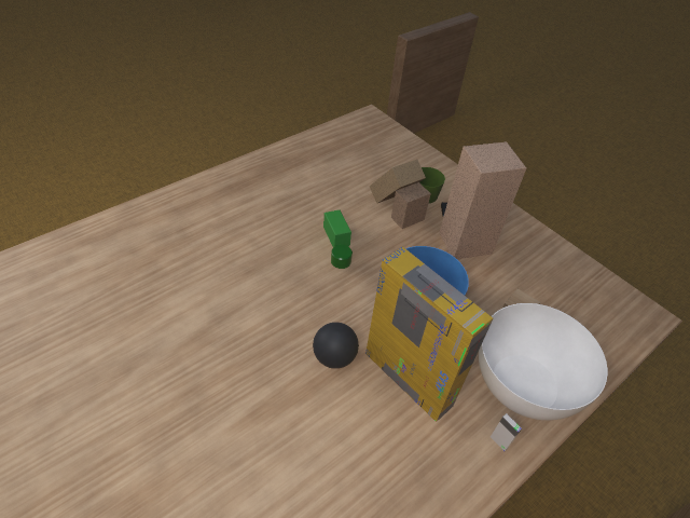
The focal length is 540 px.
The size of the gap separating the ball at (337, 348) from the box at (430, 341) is 1.4 centimetres.
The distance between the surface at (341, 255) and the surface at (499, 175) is 28.6 centimetres.
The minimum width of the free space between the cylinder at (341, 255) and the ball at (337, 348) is 14.4 centimetres.
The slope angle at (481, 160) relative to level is 1 deg.
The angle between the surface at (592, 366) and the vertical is 13 deg.
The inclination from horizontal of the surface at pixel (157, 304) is 0 deg.
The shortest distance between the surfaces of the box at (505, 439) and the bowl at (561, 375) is 1.6 centimetres.
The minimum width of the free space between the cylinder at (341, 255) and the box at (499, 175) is 18.0 centimetres.
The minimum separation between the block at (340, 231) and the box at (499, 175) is 17.3 centimetres.
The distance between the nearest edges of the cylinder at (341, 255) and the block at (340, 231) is 1.1 centimetres.
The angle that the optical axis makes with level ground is 47 deg.
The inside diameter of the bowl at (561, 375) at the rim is 16.7 centimetres.
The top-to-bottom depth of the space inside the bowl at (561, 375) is 8.2 centimetres.
